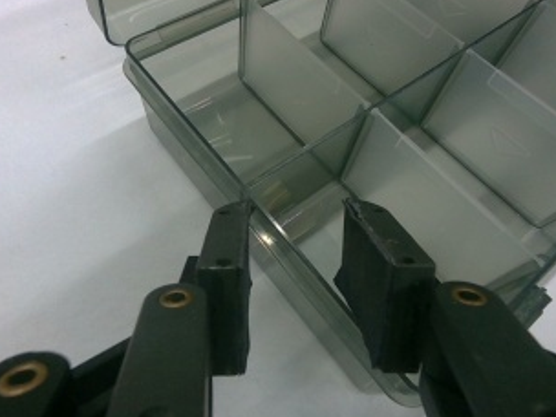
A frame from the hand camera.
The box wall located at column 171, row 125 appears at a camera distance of 4.7 inches.
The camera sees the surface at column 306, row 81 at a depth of 5.4 inches.
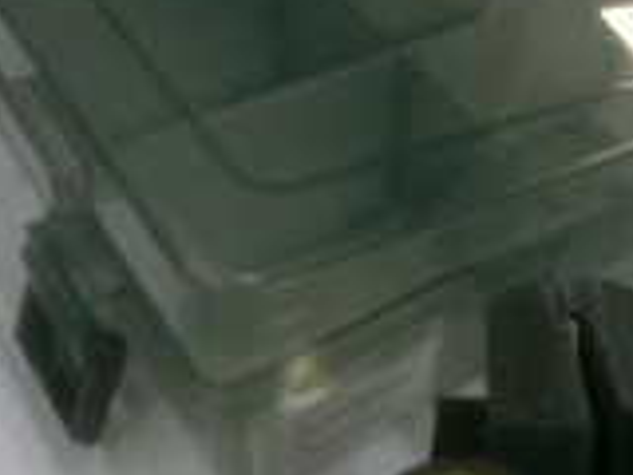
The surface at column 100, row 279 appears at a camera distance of 5.3 inches.
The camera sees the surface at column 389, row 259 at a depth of 4.8 inches.
